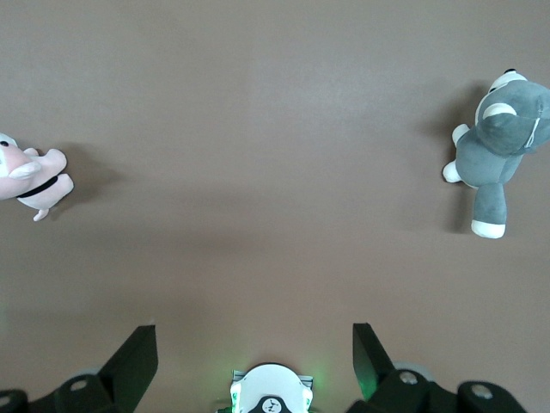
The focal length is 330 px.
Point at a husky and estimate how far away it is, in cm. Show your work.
Position in the image: (499, 141)
Endpoints: (453, 131), (519, 163)
Apparent size = sqrt((519 - 453)^2 + (163 - 131)^2) = 73 px
Actual size: about 12.5 cm
Distance = focal length * actual size / apparent size = 330 * 12.5 / 73 = 56.5 cm
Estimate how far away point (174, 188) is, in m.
0.67
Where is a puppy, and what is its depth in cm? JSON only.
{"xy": [30, 176], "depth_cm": 55.4}
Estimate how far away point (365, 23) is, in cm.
60.3
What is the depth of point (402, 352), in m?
0.74
